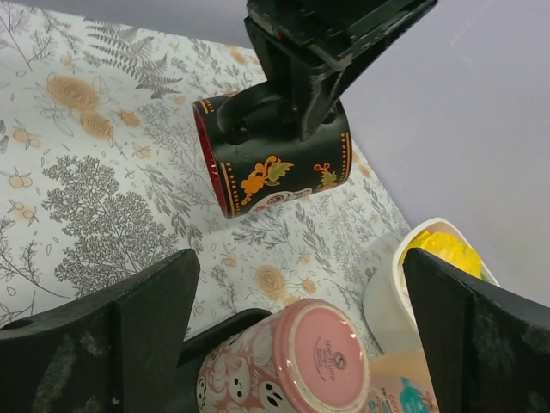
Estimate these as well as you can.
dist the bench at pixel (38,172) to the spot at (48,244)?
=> approximately 6.8 cm
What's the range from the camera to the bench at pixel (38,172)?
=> approximately 32.6 cm
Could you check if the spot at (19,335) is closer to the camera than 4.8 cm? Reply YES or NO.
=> NO
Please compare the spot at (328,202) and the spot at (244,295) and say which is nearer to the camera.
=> the spot at (244,295)
